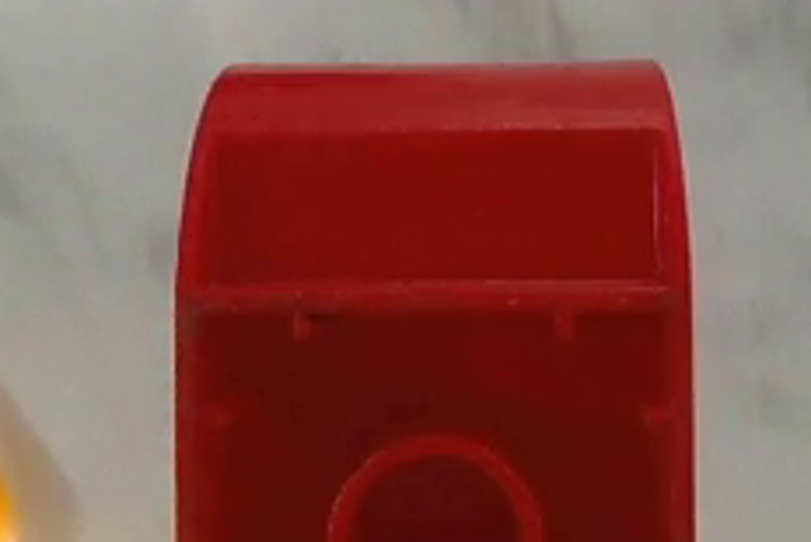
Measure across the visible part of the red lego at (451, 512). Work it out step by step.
Physical size ≈ 3.1 cm
Edges: (180, 512), (690, 512)
Size in pixels = 690 - 180 = 510 px
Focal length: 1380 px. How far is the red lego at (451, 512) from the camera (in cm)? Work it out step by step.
Distance = focal length · physical size / size in pixels = 1380 · 3.1 / 510 = 8.4 cm
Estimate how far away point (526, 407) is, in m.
0.084
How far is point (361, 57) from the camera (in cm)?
20.3
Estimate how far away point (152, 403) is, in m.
0.196
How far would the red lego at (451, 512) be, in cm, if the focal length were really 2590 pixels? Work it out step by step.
Distance = focal length · physical size / size in pixels = 2590 · 3.1 / 510 = 15.7 cm
